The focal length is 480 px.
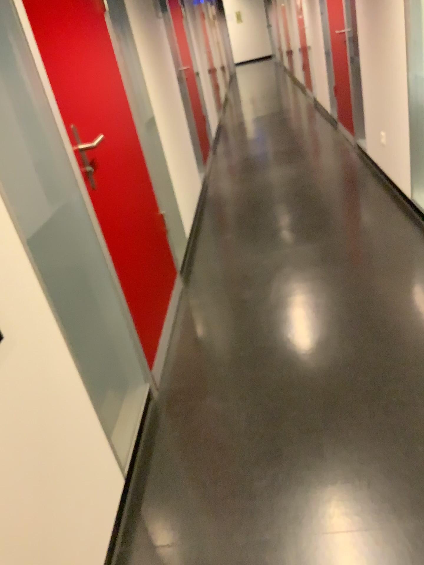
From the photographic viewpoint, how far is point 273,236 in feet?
10.9

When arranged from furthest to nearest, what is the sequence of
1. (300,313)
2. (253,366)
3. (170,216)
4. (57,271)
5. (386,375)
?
1. (170,216)
2. (300,313)
3. (253,366)
4. (386,375)
5. (57,271)

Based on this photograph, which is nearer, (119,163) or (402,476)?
(402,476)

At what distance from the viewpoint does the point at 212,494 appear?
1.55 meters

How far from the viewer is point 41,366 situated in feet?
3.89

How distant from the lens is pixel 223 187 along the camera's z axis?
4508 millimetres

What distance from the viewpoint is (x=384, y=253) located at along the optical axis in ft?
8.98

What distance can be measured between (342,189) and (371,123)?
55 centimetres

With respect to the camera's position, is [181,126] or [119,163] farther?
[181,126]

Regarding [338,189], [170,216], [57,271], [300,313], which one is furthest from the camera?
[338,189]

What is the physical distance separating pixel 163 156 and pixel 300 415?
1.90 meters

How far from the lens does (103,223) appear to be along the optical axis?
1.88 meters

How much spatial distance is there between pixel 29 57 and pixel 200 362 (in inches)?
55.5

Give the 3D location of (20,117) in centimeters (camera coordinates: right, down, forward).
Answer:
(-60, -50, 150)

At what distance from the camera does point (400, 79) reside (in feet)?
9.20

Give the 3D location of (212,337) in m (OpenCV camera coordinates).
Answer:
(0.01, 0.31, 2.38)

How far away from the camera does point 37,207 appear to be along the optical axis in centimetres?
128

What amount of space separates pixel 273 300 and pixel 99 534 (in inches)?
58.9

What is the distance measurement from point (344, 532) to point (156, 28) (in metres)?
3.58

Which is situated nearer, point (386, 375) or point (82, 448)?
point (82, 448)

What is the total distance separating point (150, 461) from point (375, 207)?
94.9 inches

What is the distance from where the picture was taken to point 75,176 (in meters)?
1.60

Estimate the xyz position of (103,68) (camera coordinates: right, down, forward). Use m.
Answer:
(-0.47, -0.92, 2.10)
